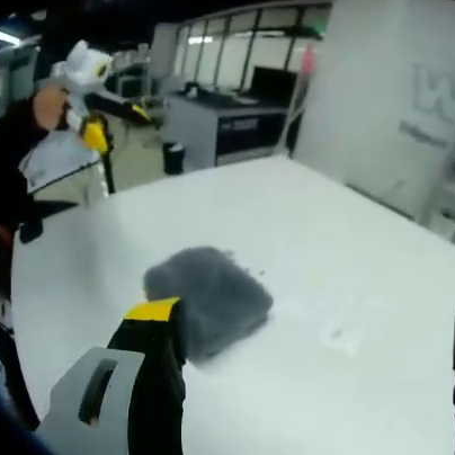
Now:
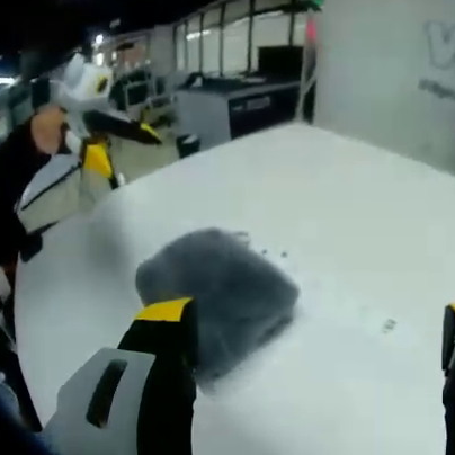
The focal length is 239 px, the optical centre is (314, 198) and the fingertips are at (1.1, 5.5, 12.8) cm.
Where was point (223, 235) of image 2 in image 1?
[216, 252]
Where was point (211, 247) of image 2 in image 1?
[207, 260]
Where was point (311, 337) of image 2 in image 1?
[281, 343]
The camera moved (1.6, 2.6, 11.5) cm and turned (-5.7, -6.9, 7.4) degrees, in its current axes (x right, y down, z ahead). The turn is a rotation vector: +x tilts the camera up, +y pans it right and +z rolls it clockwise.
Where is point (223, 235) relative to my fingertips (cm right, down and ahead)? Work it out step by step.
Same point in image 1: (216, 252)
Lens distortion: too large to triangulate
Depth ≈ 33.3 cm
Right of the camera ≈ -13.5 cm
Down from the camera ≈ 5.6 cm
Offset = (right, down, depth) − fingertips = (-13.5, 5.6, 33.3) − (1.1, 5.5, 12.8) = (-14.6, 0.1, 20.5) cm
Would the fingertips close on that exact spot? no
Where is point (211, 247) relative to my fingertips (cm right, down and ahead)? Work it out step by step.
Same point in image 1: (207, 260)
Lens distortion: noticeable, but triangulation still works here
Without the rotation = (207, 260) rotated by (5.7, 6.9, -7.4) degrees = (248, 244)
Parallax in x = 248 − 211 = 37 px
Pixels from centre = 248 − 314 = -66 px
Depth = (focal length × move right − pixels from centre × move ahead) / parallax = (239 × 1.6 − (-66) × 11.5) / 37 = (382.4 − (-759)) / 37 = 1141.4 / 37 = 30.8 cm
Right of the camera ≈ -14.5 cm
Down from the camera ≈ 6.9 cm
Offset = (right, down, depth) − fingertips = (-14.5, 6.9, 30.8) − (1.1, 5.5, 12.8) = (-15.6, 1.4, 18.0) cm
Would the fingertips close on that exact spot? no
